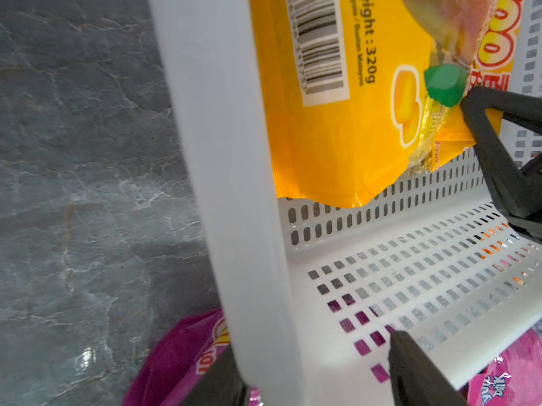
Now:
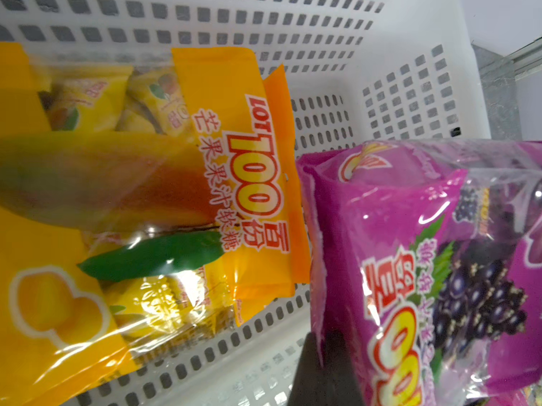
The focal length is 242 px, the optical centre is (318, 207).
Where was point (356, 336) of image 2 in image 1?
moved
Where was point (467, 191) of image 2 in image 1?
out of view
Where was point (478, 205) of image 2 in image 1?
out of view
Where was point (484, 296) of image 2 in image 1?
out of view
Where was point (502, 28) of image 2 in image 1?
out of view
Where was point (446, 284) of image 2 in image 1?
out of view
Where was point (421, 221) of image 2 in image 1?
out of view
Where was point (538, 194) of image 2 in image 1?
out of view
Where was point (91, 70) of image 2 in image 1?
out of view
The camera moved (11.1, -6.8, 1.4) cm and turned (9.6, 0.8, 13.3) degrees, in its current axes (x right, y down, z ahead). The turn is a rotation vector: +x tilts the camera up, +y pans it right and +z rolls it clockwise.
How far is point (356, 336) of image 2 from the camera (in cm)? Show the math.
Same point in image 1: it moved, so can't triangulate
Estimated depth: about 7.9 cm
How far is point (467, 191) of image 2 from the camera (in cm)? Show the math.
Same point in image 1: out of view, so can't triangulate
Estimated depth: about 8.2 cm
